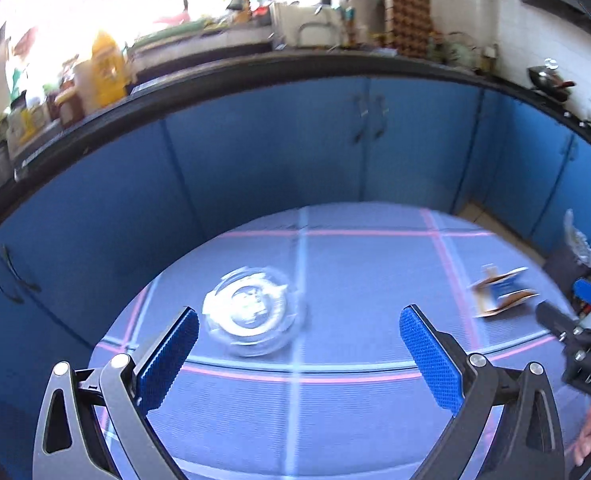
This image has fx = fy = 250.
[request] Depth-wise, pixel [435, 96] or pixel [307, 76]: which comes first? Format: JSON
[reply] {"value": "pixel [307, 76]"}
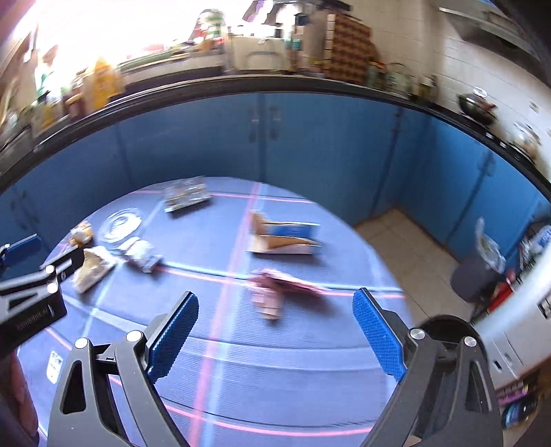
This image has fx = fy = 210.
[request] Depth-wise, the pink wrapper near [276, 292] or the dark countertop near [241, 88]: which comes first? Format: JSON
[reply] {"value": "pink wrapper"}
